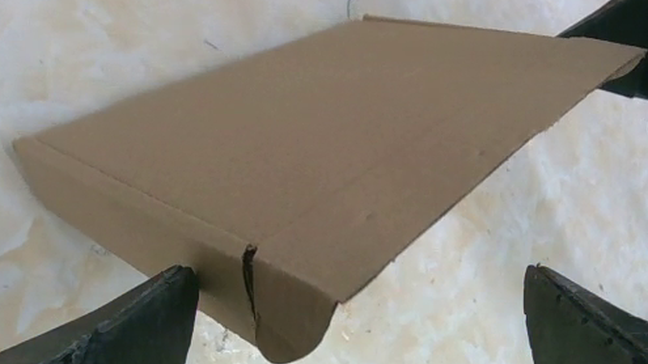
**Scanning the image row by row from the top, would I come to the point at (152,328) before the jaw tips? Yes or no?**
No

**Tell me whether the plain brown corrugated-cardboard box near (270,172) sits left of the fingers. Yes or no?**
Yes

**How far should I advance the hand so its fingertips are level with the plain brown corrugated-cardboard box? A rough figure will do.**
36 millimeters

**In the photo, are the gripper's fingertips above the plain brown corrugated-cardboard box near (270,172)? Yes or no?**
No

